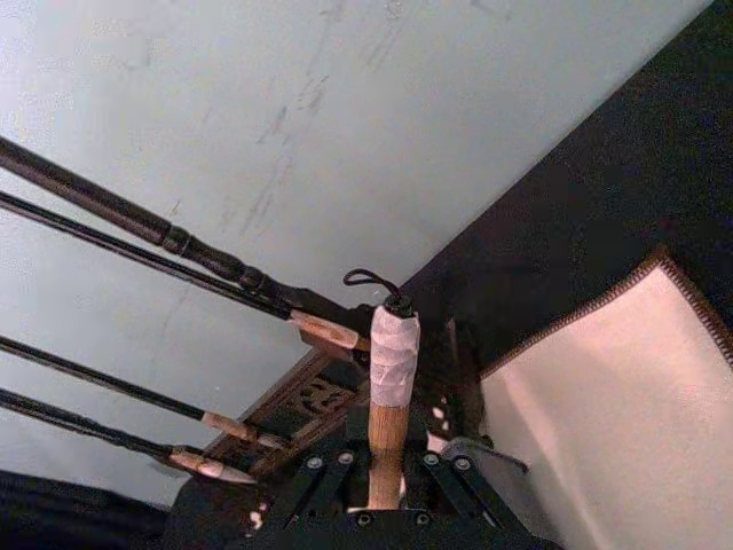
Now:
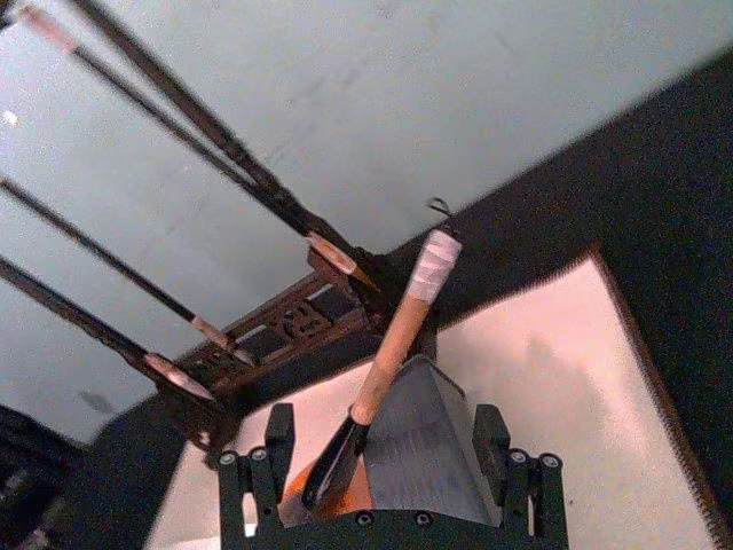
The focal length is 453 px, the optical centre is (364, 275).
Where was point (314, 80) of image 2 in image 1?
[276, 114]
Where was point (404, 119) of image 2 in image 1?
[390, 129]
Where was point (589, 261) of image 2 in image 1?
[657, 271]
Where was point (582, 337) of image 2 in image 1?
[671, 381]
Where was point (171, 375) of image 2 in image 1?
[203, 468]
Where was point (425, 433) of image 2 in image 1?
out of view
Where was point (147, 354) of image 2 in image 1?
[172, 453]
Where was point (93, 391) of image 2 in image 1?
hidden
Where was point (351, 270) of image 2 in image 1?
[353, 344]
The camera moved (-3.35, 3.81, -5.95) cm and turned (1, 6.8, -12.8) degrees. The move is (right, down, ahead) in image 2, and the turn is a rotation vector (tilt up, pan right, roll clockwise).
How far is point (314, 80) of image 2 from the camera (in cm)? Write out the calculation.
In image 1: (276, 114)
Lens distortion: small
Without the rotation = (276, 114) rotated by (-1, -6.8, 12.8) degrees = (258, 97)
Shift in x = 258 - 314 = -56 px
Pixels from centre = 258 - 364 = -106 px
Depth = (focal length * move right - pixels from centre * move ahead) / shift = (453 * (-3.35) - (-106) * (-5.95)) / (-56) = (-1517.55 - 630.7) / (-56) = -2148.25 / (-56) = 38.4 cm
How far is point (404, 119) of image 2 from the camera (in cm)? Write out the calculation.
In image 1: (390, 129)
Lens distortion: small
Without the rotation = (390, 129) rotated by (-1, -6.8, 12.8) degrees = (367, 142)
Shift in x = 367 - 404 = -37 px
Pixels from centre = 367 - 364 = 3 px
Depth = (focal length * move right - pixels from centre * move ahead) / shift = (453 * (-3.35) - 3 * (-5.95)) / (-37) = (-1517.55 - (-17.85)) / (-37) = -1499.7 / (-37) = 40.5 cm
